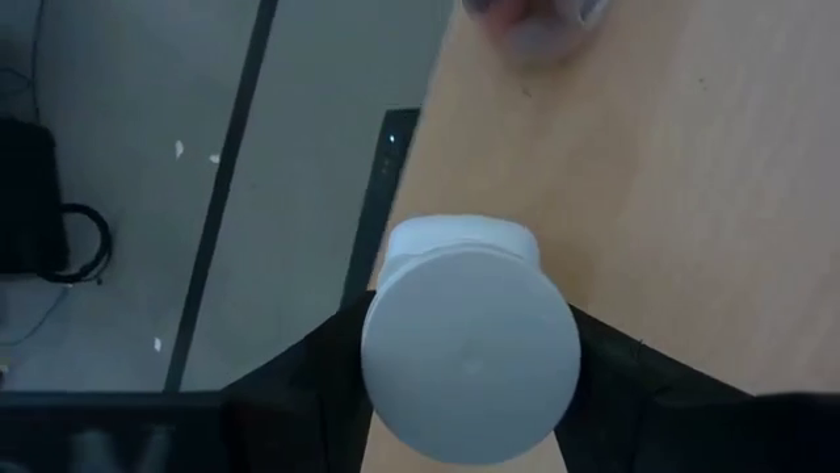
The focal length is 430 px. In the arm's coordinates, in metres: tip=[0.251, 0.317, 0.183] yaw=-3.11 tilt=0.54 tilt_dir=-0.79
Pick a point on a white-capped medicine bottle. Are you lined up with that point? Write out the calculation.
White-capped medicine bottle: pixel (469, 344)
Spot straight below the gripper: (462, 314)
Offset right in the image ~ 0.012 m
Offset up in the image ~ -0.001 m
Image right, in the arm's axes = (cos(yaw), sin(yaw)) = (cos(-3.11), sin(-3.11)) = (-1.000, -0.032)
Image up, in the arm's axes = (-sin(yaw), cos(yaw)) = (0.032, -1.000)
Move = offset right * image right + offset up * image up = 0.012 * (-1.000, -0.032) + (-0.001) * (0.032, -1.000) = (-0.012, 0.001) m
New position = tip + move = (0.251, 0.317) + (-0.012, 0.001) = (0.239, 0.318) m
Distance to move = sqrt((-0.012)**2 + 0.001**2) = 0.012 m
Lined up (within 0.02 m)? 0.012 < 0.02, so yes
